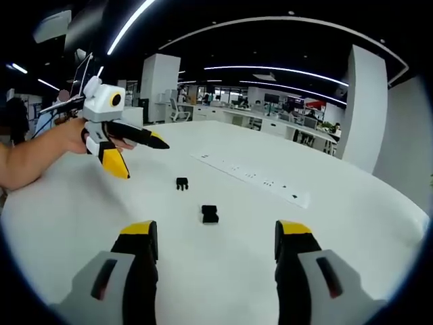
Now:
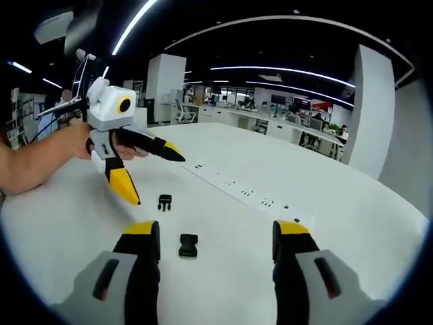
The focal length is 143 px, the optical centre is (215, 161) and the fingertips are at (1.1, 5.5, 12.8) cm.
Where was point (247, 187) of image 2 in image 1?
[250, 171]
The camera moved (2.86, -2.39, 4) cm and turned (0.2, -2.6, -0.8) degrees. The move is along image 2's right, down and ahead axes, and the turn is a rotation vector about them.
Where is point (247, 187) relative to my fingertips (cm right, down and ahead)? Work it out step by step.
In image 1: (250, 171)
Lens distortion: small
Without the rotation = (250, 171) rotated by (-0.2, 2.6, 0.8) degrees = (257, 172)
Parallax in y = 172 − 187 = -15 px
Pixels from centre = 172 − 161 = 11 px
Depth = (focal length × move down − pixels from centre × move ahead) / parallax = (143 × (-2.39) − 11 × 4) / (-15) = (-341.77 − 44) / (-15) = -385.77 / (-15) = 25.7 cm
Right of the camera ≈ 5.9 cm
Down from the camera ≈ 4.8 cm
From the fingertips = (right, down, depth) − fingertips = (5.9, 4.8, 25.7) − (1.1, 5.5, 12.8) = (4.8, -0.7, 12.9) cm
Between the fingers? no
